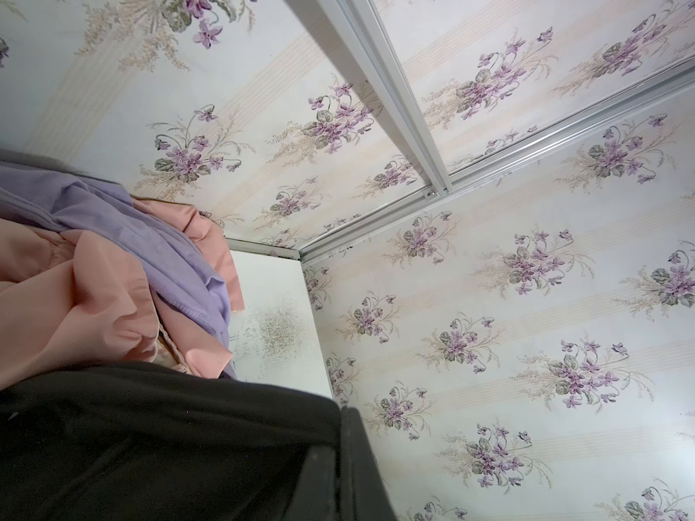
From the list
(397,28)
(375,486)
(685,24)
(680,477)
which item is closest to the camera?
(375,486)

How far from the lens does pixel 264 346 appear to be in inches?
21.53

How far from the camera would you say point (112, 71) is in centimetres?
25.8

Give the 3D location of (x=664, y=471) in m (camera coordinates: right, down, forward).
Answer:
(0.533, 0.331, 0.508)

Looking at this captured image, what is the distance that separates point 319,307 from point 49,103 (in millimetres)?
638

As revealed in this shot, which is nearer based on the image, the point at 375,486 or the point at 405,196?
the point at 375,486

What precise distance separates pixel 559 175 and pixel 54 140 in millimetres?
782

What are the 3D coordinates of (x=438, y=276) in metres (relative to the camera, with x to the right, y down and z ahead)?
(0.209, 0.035, 0.683)

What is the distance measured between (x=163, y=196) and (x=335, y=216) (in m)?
0.36

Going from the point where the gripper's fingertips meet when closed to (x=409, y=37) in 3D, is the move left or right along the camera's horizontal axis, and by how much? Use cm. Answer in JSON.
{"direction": "right", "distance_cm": 7.2}

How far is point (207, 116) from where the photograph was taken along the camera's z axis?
33.5cm

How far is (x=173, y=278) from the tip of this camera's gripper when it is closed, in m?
0.29

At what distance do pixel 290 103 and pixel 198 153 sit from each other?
0.447ft

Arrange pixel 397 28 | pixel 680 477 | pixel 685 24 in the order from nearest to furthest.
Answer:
pixel 397 28 → pixel 685 24 → pixel 680 477

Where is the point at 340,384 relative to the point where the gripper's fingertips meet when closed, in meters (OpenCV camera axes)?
(-0.016, 0.254, 0.677)

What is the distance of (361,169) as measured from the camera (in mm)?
542

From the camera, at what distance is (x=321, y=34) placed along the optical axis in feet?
0.97

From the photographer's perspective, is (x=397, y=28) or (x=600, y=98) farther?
(x=600, y=98)

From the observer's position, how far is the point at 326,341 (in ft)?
2.61

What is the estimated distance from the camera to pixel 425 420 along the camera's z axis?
0.68 m

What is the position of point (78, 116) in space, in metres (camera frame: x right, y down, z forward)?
(-0.264, -0.133, 0.279)

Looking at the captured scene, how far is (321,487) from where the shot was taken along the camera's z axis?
2.50 inches

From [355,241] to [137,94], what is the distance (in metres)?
0.55

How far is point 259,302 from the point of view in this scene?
0.57 m

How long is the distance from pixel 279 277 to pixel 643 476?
2.439 ft

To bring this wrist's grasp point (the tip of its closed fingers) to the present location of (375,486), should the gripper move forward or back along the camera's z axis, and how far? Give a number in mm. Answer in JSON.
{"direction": "back", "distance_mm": 31}

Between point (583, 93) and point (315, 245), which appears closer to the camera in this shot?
point (583, 93)
